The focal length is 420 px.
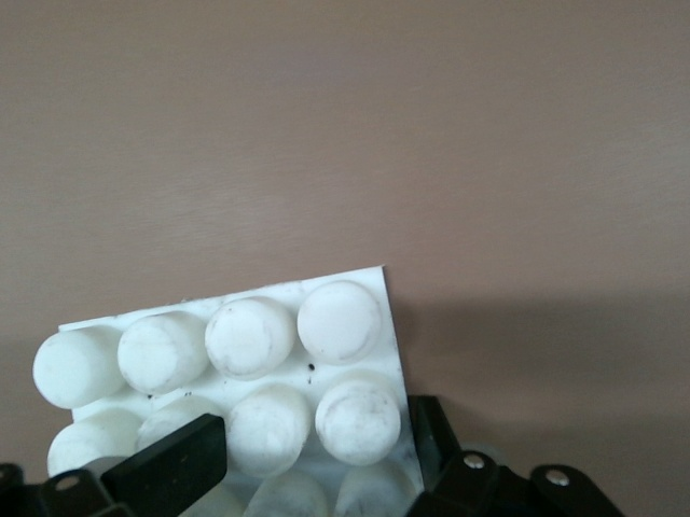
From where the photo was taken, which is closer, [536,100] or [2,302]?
[536,100]

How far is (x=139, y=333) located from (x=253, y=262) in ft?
0.156

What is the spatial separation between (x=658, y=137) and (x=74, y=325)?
23.7 cm

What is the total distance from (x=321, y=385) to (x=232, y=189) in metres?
0.084

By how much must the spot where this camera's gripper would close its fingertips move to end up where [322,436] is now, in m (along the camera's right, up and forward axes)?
(0.003, 0.003, -0.030)

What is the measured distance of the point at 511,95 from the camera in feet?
0.509

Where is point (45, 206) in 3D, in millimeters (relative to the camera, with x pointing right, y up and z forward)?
(-128, 23, 176)

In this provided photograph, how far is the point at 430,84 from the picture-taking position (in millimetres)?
159

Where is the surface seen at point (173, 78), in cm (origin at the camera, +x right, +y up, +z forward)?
(-7.2, 7.5, 17.1)

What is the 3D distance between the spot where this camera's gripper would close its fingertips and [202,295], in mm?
66

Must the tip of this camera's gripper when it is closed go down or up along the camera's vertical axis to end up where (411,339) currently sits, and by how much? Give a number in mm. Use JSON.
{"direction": "up", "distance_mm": 30}

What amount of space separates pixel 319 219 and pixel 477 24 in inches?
3.76

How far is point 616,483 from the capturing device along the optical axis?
0.481 ft

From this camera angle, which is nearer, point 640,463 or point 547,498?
point 547,498

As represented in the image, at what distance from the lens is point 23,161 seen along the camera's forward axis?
6.99 inches

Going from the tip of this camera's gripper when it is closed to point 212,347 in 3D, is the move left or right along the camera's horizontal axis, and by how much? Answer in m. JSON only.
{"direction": "left", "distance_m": 0.035}

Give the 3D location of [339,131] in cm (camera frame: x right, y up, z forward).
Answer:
(-0.3, 5.0, 16.2)

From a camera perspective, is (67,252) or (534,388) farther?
(67,252)

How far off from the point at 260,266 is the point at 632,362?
0.462ft

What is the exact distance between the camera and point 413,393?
0.509 feet

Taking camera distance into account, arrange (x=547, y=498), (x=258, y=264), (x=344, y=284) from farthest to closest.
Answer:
(x=258, y=264), (x=344, y=284), (x=547, y=498)

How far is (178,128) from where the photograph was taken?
0.170 metres

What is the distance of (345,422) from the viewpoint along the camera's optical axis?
0.131m

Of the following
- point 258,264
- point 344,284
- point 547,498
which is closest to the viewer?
point 547,498

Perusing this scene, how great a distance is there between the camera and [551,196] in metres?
0.152

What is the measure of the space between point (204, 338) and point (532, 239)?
126 mm

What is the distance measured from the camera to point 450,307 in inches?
6.11
